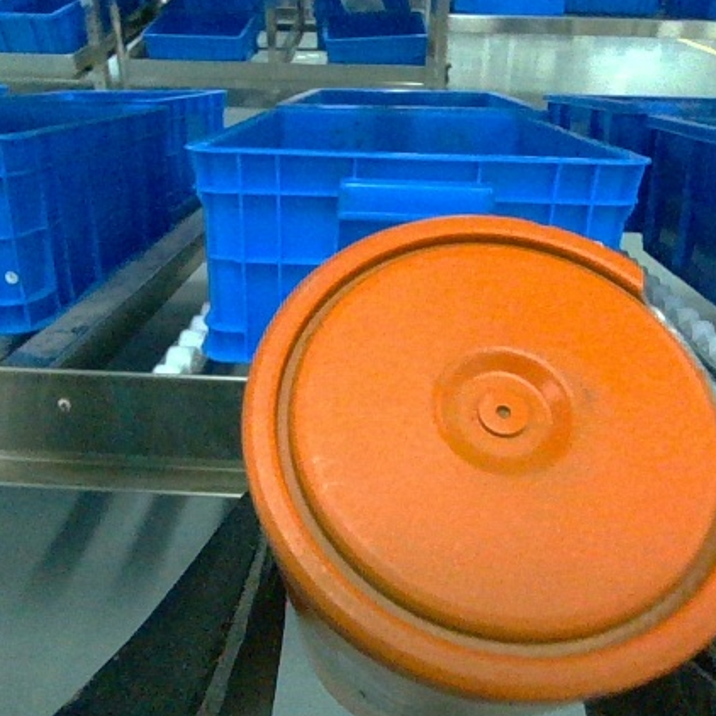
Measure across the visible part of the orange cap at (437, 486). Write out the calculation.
Physical size ~ 4.5 cm
Opposite edges: (275, 552), (706, 379)
Size in the image = sqrt((706 - 275)**2 + (552 - 379)**2) = 464 px
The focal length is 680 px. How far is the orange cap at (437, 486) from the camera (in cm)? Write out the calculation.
Depth = focal length * physical size / size in the image = 680 * 4.5 / 464 = 6.6 cm
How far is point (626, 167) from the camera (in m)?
0.45
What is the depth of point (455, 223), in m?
0.07
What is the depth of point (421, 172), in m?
0.46
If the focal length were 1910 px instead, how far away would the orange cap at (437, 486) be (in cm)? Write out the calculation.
Depth = focal length * physical size / size in the image = 1910 * 4.5 / 464 = 18.5 cm
